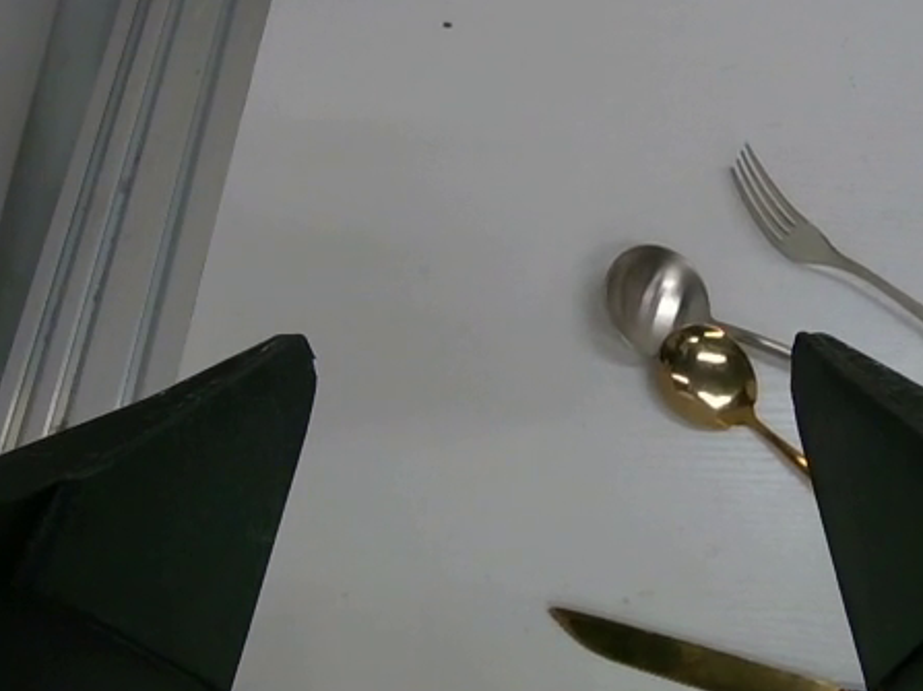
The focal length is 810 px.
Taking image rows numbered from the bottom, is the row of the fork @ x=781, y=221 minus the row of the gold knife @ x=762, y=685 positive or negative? Positive
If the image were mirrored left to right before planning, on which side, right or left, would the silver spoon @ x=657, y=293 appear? Left
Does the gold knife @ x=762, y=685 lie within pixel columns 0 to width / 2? No
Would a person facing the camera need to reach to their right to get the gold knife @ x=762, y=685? No
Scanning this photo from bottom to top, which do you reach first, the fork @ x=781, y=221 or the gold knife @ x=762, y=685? The gold knife
